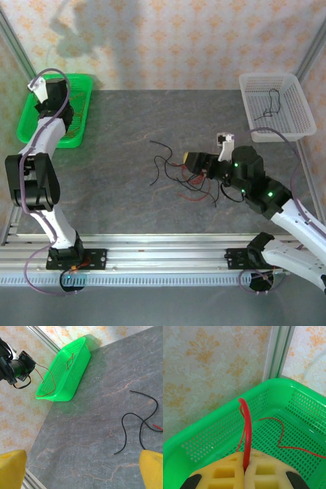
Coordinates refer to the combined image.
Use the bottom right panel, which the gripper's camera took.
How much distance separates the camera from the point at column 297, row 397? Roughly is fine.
approx. 36 cm
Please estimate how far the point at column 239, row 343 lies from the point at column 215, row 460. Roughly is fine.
approx. 26 cm
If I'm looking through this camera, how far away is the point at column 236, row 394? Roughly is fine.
approx. 35 cm
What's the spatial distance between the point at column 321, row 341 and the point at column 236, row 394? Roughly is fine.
approx. 22 cm
